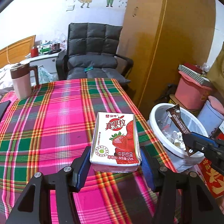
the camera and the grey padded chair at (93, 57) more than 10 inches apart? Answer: yes
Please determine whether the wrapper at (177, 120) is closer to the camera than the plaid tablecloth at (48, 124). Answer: yes
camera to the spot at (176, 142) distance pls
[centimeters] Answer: roughly 30 centimeters
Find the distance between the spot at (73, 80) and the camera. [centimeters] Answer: roughly 44 centimeters
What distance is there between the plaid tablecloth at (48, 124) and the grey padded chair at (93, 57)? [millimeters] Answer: roughly 719 millimeters
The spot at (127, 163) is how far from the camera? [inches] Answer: roughly 4 inches
